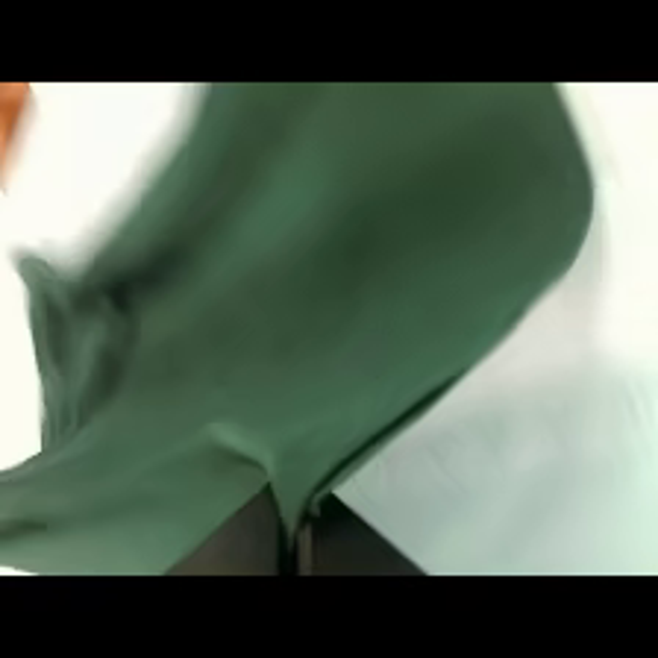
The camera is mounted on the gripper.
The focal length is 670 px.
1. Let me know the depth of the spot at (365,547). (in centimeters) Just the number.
14.3
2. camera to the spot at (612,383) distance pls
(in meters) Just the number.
0.291
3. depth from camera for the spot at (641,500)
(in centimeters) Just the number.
29.2
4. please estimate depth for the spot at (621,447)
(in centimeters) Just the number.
29.5
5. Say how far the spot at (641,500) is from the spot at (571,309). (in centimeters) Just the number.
8.8
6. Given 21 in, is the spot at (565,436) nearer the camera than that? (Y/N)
Y
